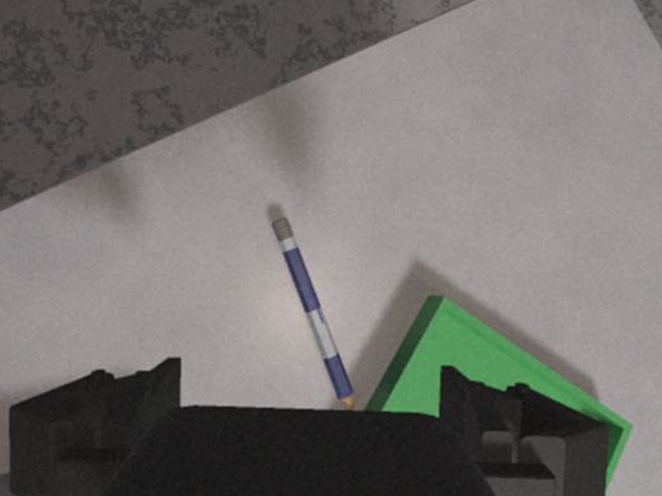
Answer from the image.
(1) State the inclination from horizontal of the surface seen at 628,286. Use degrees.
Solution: about 0°
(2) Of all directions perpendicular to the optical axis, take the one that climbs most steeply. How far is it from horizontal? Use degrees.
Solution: about 13°
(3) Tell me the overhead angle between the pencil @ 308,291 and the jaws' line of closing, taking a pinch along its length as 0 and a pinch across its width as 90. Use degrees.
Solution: about 67°
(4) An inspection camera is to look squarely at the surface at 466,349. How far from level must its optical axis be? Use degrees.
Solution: about 90°
